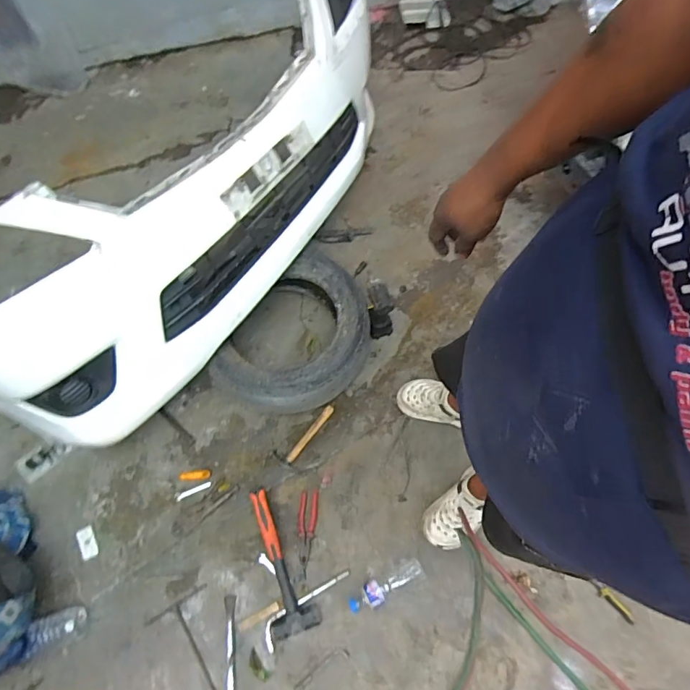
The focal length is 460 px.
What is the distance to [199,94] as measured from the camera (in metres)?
1.93

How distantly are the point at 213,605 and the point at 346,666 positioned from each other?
383 mm

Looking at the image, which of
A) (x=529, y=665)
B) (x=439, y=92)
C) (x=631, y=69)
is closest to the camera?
(x=631, y=69)

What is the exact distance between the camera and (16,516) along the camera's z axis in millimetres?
1271

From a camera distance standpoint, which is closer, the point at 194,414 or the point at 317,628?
the point at 317,628

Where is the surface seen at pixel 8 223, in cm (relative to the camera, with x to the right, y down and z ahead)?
(-73.8, -26.5, 102.5)

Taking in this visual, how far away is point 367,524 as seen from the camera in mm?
1308

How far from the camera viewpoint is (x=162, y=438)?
1.39 m

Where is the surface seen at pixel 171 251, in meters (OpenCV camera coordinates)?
(-0.433, -0.233, 1.162)

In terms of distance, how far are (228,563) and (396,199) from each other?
1361 millimetres

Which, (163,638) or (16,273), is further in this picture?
(16,273)

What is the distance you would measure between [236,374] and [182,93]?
4.355ft

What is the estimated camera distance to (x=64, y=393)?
1165 mm

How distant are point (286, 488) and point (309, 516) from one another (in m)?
0.10

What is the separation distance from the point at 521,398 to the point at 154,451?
1.30 m

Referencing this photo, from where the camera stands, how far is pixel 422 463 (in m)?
1.37

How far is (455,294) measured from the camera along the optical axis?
1585mm

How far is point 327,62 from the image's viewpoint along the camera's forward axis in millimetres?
1383

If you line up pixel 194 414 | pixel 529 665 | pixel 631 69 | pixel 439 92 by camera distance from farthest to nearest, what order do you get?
pixel 439 92 → pixel 194 414 → pixel 529 665 → pixel 631 69

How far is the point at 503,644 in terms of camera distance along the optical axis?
1125 millimetres

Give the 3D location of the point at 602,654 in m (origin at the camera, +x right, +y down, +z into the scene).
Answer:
(0.648, 0.780, 1.117)

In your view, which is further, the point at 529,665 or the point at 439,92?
the point at 439,92

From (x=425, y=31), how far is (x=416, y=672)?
8.030 ft
